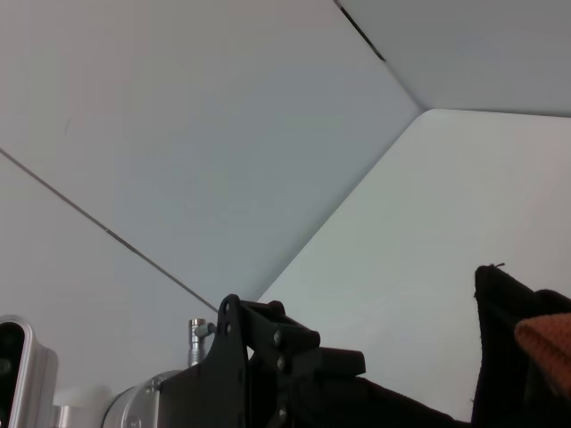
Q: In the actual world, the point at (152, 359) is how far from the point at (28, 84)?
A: approximately 0.371 metres
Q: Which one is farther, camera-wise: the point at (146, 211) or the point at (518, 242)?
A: the point at (146, 211)
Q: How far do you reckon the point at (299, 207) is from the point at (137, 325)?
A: approximately 0.263 metres
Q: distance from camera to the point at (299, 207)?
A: approximately 0.748 metres
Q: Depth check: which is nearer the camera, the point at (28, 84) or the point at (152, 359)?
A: the point at (28, 84)
